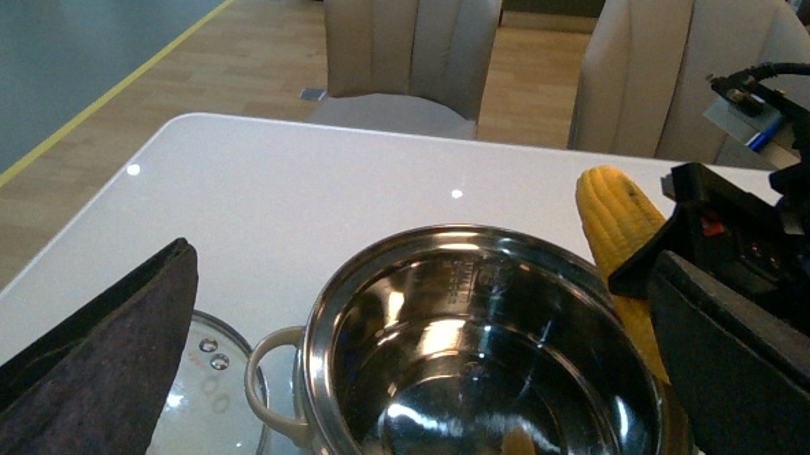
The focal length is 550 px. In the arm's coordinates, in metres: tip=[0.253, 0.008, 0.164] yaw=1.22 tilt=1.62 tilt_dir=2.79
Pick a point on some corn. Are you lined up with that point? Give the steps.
Corn: pixel (620, 218)
Where the gripper would land if lowered vertically: below the image
Error right in the image ≈ 0.131 m
Error up in the image ≈ 0.165 m
Image right, in the arm's axes = (cos(yaw), sin(yaw)) = (cos(1.22), sin(1.22)) = (0.344, 0.939)
Image up, in the arm's axes = (-sin(yaw), cos(yaw)) = (-0.939, 0.344)
Move = error right · image right + error up · image up = 0.131 · (0.344, 0.939) + 0.165 · (-0.939, 0.344) = (-0.110, 0.180) m
Goal = tip + move = (0.253, 0.008) + (-0.110, 0.180) = (0.143, 0.188) m
Distance to move = √((-0.110)² + 0.180²) = 0.211 m
Lined up (within 0.02 m)? 0.211 ≥ 0.02, so no
